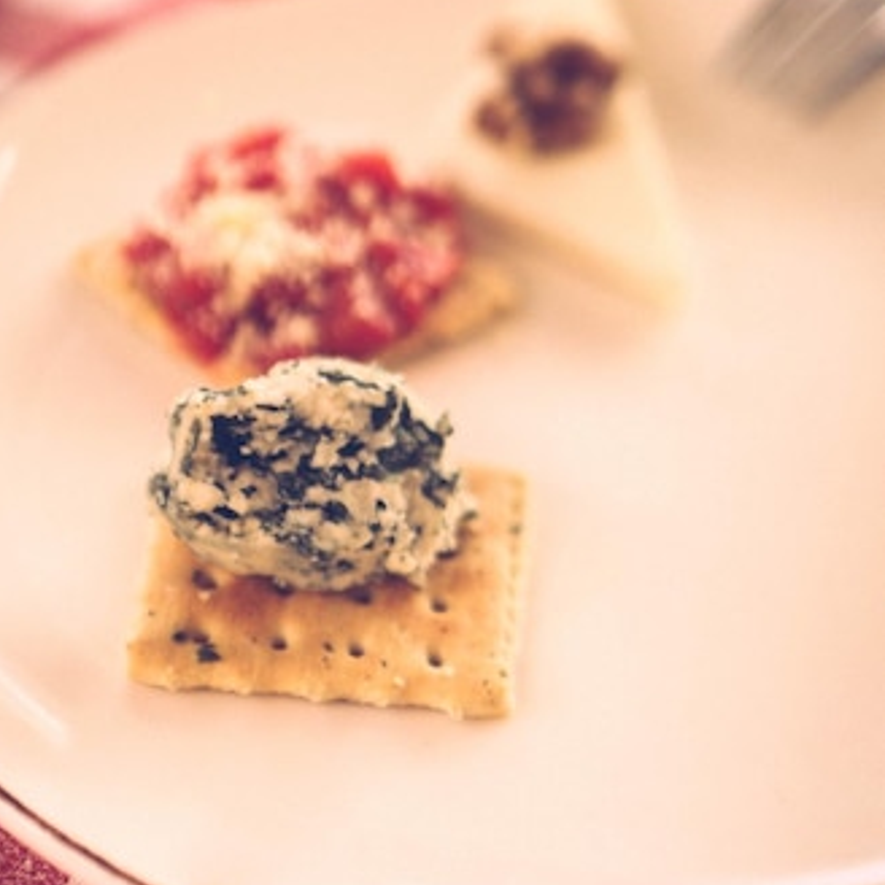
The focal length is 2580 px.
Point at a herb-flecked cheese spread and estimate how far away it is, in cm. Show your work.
Location: (311, 476)
Opposite edges: (168, 462), (465, 492)
Span in pixels = √((465 − 168)² + (492 − 462)²) = 299 px
Physical span ≈ 4.0 cm
Depth = focal length × physical span ÷ span in pixels = 2580 × 4.0 ÷ 299 = 34.5 cm
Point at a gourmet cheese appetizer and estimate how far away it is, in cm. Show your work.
Location: (295, 257)
Opposite edges: (79, 257), (511, 279)
Span in pixels = √((511 − 79)² + (279 − 257)²) = 433 px
Physical span ≈ 6.7 cm
Depth = focal length × physical span ÷ span in pixels = 2580 × 6.7 ÷ 433 = 39.9 cm
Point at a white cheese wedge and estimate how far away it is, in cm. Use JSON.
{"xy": [589, 179], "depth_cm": 42.0}
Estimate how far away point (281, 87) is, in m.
0.43
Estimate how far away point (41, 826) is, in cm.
31.9
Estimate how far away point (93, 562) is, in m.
0.36
